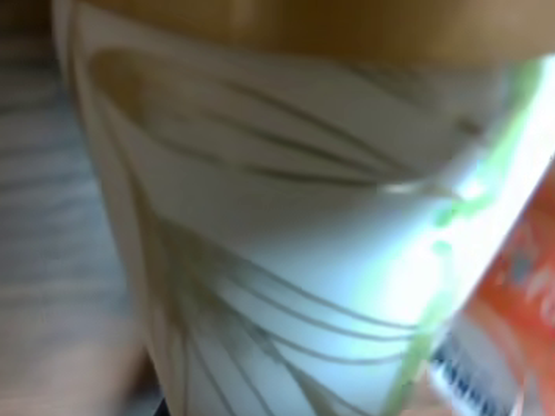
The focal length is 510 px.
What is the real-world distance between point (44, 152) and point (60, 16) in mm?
24

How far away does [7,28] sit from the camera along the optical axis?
67mm

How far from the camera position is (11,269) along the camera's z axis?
0.319 feet

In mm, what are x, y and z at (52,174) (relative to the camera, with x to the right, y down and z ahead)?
(-38, -6, 85)

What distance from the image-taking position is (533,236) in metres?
0.096

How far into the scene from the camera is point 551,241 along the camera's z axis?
0.095 metres

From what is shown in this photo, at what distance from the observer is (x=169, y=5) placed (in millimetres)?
66

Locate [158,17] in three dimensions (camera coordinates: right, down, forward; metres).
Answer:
(-0.016, -0.025, 0.066)

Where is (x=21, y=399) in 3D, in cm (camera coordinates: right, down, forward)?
(-6.6, 4.9, 12.8)

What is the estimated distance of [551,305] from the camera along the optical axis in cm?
9.7

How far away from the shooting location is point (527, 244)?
0.097 meters

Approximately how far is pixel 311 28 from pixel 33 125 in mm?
46

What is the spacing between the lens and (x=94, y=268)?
102mm

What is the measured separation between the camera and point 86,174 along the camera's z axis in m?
0.086

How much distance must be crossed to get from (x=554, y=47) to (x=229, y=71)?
5.6 centimetres

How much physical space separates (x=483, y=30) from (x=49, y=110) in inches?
2.65

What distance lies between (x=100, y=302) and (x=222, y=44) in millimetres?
67
